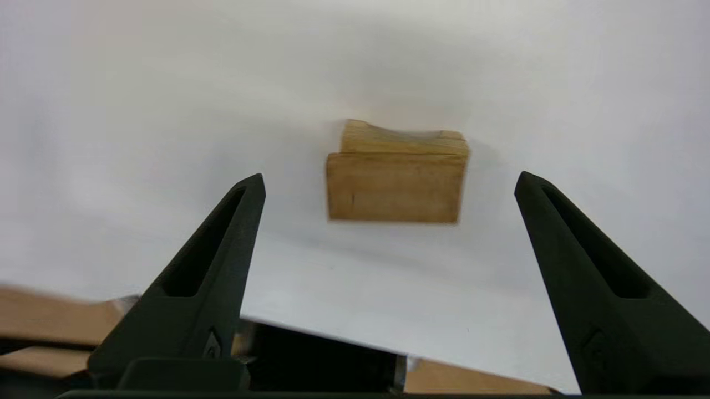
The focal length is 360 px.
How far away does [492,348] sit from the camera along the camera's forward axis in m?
0.258

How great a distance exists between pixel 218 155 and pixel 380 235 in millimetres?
111

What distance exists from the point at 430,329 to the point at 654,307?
0.623 ft

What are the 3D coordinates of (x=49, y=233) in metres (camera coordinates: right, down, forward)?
(-0.207, 0.021, 0.239)

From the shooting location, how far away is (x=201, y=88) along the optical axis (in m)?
0.200

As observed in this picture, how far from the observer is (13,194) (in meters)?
0.231

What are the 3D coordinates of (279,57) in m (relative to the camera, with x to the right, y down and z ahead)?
(-0.042, -0.078, 0.193)

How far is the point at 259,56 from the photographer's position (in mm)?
193

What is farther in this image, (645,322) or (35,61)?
(35,61)

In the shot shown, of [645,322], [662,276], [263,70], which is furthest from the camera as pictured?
[662,276]

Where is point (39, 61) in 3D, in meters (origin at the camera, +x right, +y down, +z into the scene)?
(-0.179, -0.080, 0.201)

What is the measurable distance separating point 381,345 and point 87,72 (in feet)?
0.829

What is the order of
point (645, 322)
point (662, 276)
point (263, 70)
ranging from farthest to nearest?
point (662, 276)
point (263, 70)
point (645, 322)

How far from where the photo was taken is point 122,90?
0.203 metres

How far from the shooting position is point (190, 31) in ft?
0.627

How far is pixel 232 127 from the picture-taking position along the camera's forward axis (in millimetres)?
207

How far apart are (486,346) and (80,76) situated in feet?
1.023

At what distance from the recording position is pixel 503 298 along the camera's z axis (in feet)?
0.803

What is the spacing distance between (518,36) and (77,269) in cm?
31.6

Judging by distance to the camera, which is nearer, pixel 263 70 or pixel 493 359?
pixel 263 70

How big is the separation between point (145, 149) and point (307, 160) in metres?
0.098

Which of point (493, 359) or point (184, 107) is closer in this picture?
point (184, 107)

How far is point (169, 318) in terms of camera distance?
0.241 ft
